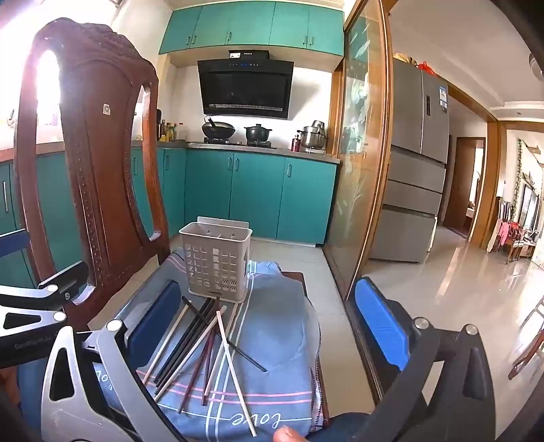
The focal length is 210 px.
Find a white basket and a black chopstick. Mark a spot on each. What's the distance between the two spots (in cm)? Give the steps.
White basket: pixel (216, 246), depth ~ 37.6 cm
Black chopstick: pixel (199, 315), depth ~ 35.2 cm
Gap across the image ~ 13.6 cm
Depth gap = 37.6 - 35.2 = 2.4 cm
Distance = sqrt(gap across the image**2 + depth gap**2) = sqrt(13.6**2 + 2.4**2) = 13.8 cm
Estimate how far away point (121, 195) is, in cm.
34.4
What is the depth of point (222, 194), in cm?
163.9
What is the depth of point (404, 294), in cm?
114.0
